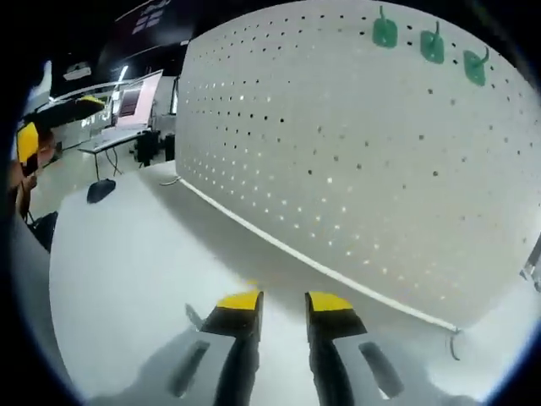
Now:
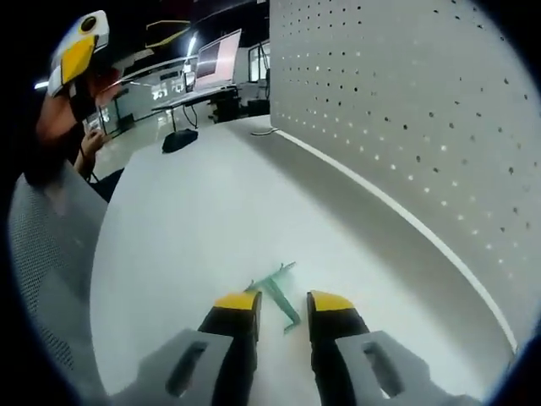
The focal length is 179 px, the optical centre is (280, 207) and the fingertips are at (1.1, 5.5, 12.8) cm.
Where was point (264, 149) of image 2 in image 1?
[168, 201]
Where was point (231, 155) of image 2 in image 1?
[142, 208]
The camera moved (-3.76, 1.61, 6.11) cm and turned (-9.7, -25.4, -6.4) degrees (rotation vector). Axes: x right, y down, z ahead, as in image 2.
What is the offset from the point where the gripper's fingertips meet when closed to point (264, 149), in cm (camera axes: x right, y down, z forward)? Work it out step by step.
Same point in image 1: (168, 201)
Lens distortion: large, but it has little effect on this depth
With the camera's turn undone = (168, 201) rotated by (9.7, 25.4, 6.4) degrees = (261, 166)
Shift in y = 166 - 149 = 17 px
Pixels from centre = 166 - 207 = -41 px
Depth = (focal length * move down - pixels from centre * move ahead) / shift = (179 * 1.61 - (-41) * 6.11) / 17 = (288.19 - (-250.51)) / 17 = 538.7 / 17 = 31.7 cm
Right of the camera ~ -3.0 cm
Down from the camera ~ -10.7 cm
From the fingertips = (right, down, depth) - fingertips = (-3.0, -10.7, 31.7) - (1.1, 5.5, 12.8) = (-4.1, -16.2, 18.9) cm
Between the fingers? no
